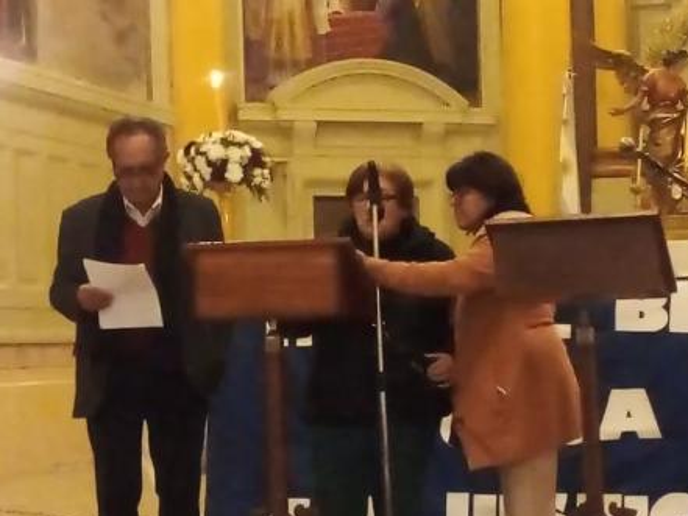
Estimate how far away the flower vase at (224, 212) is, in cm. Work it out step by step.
Edges: (213, 184), (234, 233)
True size: about 32.1 cm
Size in pixels = sqrt((234 - 213)^2 + (233 - 184)^2) = 53 px
Focal length: about 1670 px
Depth = focal length * true size / size in pixels = 1670 * 32.1 / 53 = 1011.5 cm
